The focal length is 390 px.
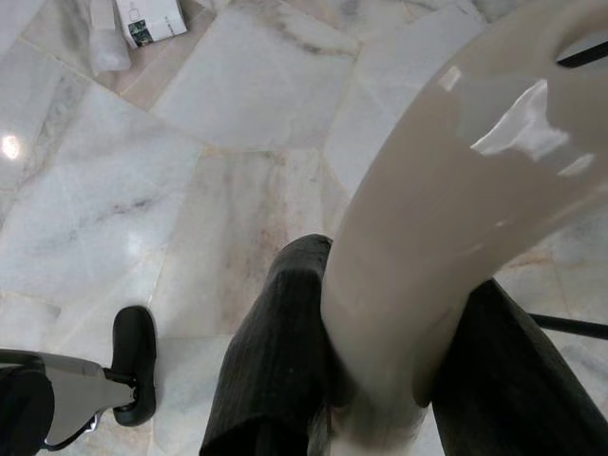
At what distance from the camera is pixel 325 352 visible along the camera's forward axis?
5.6cm

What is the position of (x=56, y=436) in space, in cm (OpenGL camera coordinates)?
(-26.4, -22.8, -41.5)

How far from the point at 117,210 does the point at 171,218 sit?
0.344ft

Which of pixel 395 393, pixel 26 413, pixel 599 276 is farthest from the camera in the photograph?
pixel 599 276

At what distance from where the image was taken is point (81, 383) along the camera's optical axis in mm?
451

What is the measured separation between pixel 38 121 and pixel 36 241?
0.236 meters

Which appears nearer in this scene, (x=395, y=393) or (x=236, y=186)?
(x=395, y=393)

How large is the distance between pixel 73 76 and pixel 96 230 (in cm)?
31.2

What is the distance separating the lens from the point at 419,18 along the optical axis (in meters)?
0.744

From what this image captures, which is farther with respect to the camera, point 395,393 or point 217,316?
point 217,316

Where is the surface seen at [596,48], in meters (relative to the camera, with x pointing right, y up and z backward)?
(0.055, 0.033, -0.071)

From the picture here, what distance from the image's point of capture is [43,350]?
68.5 centimetres

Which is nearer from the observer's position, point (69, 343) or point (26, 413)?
point (26, 413)

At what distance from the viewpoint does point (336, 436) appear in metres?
0.074

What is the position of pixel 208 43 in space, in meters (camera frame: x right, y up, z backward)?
(-0.181, 0.356, -0.749)

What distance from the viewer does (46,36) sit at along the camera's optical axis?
764 mm

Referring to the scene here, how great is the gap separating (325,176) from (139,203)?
0.351 metres

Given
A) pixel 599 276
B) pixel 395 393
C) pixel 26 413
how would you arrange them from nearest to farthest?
pixel 395 393 < pixel 26 413 < pixel 599 276

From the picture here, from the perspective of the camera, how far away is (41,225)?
722 mm

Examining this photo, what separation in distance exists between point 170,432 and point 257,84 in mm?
649

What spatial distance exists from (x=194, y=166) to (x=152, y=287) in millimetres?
234

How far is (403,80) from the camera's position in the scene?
2.395ft

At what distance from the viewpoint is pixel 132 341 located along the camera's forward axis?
0.650m
